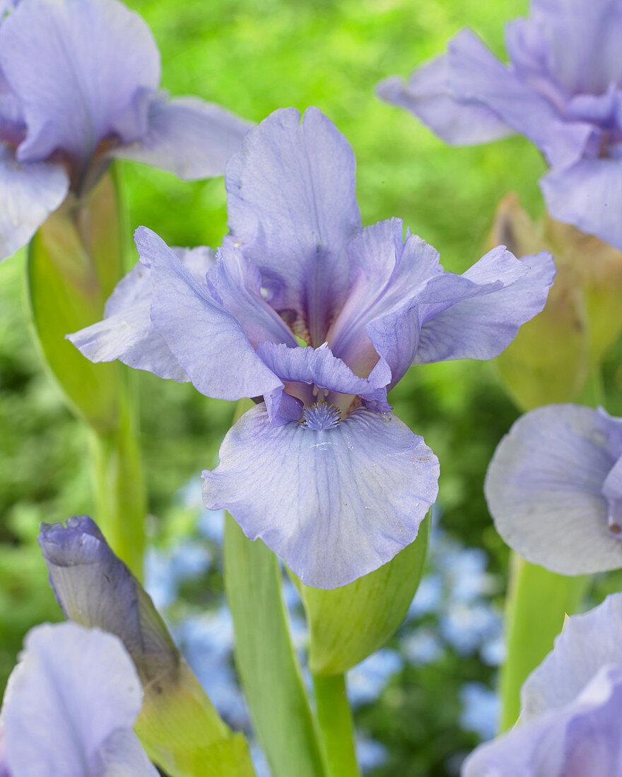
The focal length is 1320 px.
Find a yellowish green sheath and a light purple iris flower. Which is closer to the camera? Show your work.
Yellowish green sheath: pixel (83, 383), depth ≈ 32.9 cm
Light purple iris flower: pixel (346, 352), depth ≈ 24.8 cm
Comparison: 24.8 < 32.9
Closer: light purple iris flower
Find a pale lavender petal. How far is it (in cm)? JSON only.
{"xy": [295, 215], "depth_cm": 24.3}
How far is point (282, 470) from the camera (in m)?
0.223
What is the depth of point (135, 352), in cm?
23.3
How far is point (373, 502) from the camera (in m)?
0.219
